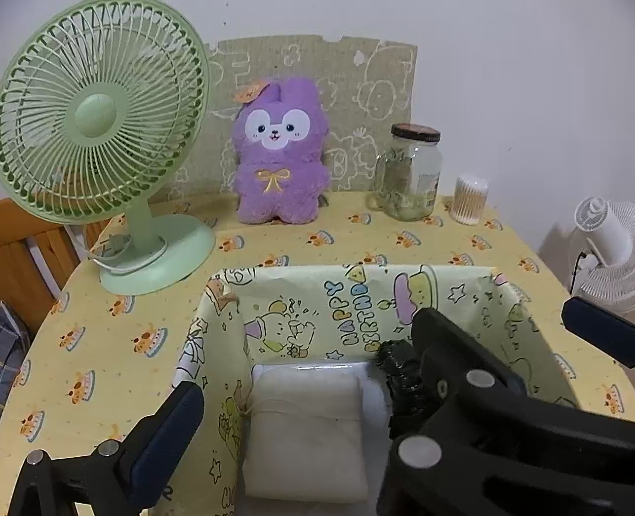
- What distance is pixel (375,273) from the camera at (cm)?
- Depth: 18.4 centimetres.
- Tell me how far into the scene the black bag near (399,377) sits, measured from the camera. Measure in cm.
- Approximately 17.0 centimetres.
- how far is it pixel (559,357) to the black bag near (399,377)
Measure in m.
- I'd say 0.209 metres.
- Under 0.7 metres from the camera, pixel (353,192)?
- Yep
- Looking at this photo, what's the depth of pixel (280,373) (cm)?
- Close to 19.5 centimetres.
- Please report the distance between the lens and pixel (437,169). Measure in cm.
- Estimated at 41.2 centimetres.
